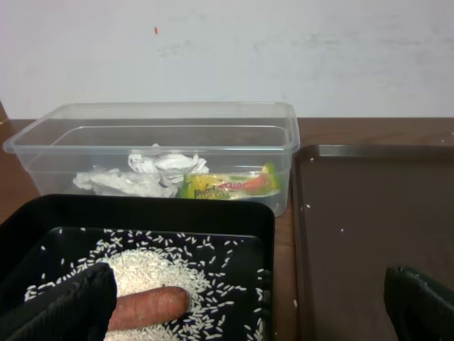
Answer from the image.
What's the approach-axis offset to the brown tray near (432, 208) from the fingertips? approx. 24.2 cm
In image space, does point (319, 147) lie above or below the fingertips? above
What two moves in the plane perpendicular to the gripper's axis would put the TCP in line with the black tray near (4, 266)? left: 23.7 cm, down: 14.1 cm
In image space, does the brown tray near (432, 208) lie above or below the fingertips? above
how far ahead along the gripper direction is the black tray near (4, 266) approx. 15.3 cm
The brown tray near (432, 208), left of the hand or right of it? right
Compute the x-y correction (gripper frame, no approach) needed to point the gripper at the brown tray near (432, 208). right: 22.3 cm, down: 13.2 cm
